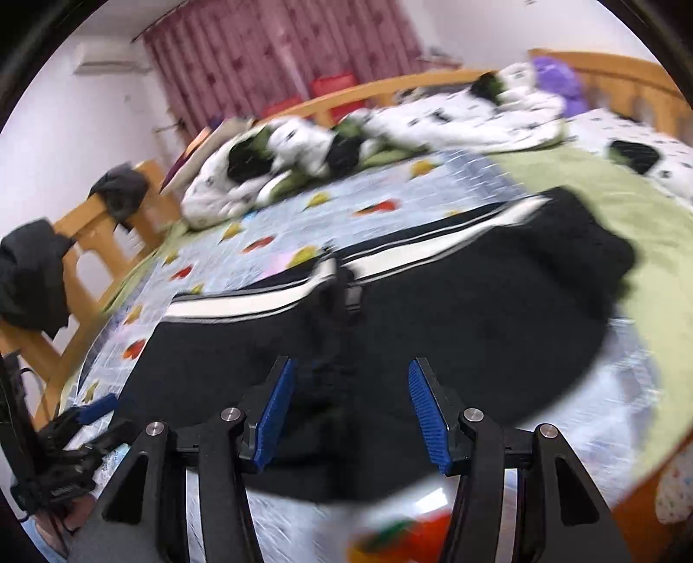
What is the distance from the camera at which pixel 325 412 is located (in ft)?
0.617

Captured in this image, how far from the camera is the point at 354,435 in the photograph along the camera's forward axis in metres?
0.168

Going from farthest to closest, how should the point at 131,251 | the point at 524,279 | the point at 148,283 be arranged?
1. the point at 131,251
2. the point at 148,283
3. the point at 524,279

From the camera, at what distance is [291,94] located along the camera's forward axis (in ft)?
5.888

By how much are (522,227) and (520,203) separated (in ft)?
0.158

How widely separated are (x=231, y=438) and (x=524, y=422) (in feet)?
0.538

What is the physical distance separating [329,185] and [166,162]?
7.134 ft

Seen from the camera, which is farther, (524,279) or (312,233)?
(312,233)

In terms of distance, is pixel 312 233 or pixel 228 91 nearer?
pixel 312 233

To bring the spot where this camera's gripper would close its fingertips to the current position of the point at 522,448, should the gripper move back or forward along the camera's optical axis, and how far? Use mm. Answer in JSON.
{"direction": "back", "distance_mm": 70}

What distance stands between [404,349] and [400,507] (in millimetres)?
123

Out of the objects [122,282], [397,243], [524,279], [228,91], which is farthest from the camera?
[228,91]

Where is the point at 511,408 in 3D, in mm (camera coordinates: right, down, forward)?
(105, 74, 141)

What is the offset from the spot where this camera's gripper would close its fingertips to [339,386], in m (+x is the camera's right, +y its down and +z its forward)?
(-0.010, 0.035, 0.072)

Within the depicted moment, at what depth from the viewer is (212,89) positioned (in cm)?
162.8

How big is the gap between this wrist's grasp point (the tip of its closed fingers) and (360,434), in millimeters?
71

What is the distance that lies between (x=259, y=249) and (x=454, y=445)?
491 mm

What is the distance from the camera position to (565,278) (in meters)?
0.179

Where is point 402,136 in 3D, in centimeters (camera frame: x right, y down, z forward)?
(13.5, -42.7, 61.6)

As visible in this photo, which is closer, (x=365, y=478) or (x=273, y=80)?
(x=365, y=478)

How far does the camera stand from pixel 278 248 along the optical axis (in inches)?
18.09

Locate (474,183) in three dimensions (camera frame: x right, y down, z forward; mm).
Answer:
(222, -203, 416)

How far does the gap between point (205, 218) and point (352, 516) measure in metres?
0.877

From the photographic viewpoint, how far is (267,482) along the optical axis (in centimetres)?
15.7

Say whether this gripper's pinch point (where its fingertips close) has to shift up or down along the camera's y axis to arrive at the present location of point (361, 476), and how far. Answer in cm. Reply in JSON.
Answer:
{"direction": "down", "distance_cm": 8.1}

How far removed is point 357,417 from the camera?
178mm

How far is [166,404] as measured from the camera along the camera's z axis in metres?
0.213
